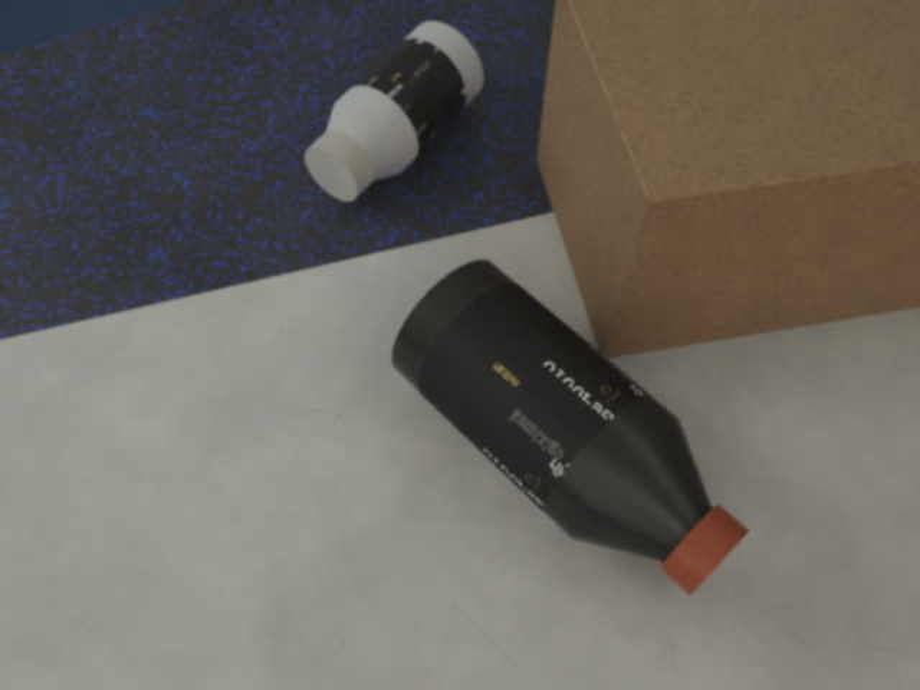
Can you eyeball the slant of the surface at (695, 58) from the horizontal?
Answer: about 0°
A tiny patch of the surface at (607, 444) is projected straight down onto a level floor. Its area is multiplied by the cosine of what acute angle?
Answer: about 15°
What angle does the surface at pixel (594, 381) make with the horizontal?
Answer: about 15°
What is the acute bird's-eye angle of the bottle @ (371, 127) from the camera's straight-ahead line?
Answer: about 34°
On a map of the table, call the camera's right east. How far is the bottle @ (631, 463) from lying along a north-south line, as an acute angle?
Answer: about 44°
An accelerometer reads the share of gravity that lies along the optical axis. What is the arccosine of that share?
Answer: about 31°
